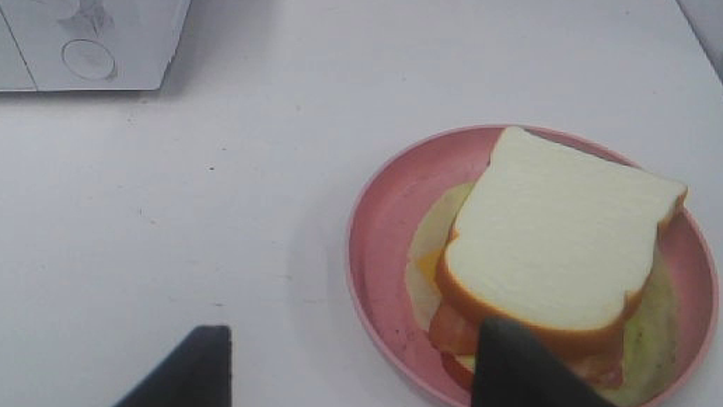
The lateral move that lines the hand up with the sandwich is 10.8 cm right.
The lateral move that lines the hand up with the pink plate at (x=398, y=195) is 3.8 cm right.
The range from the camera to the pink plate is 45.7 cm.
